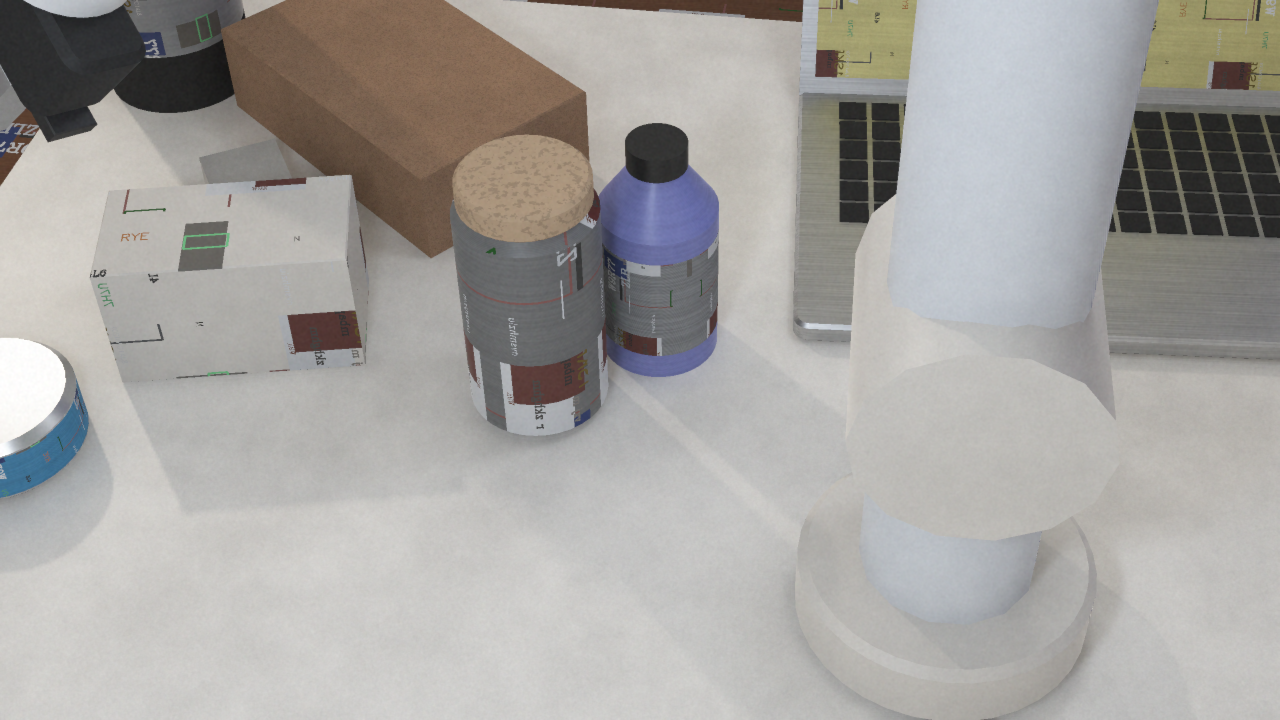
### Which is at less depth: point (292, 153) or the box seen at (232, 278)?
The box seen at (232, 278)

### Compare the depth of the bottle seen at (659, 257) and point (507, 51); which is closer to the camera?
The bottle seen at (659, 257)

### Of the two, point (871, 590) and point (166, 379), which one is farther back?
Point (166, 379)

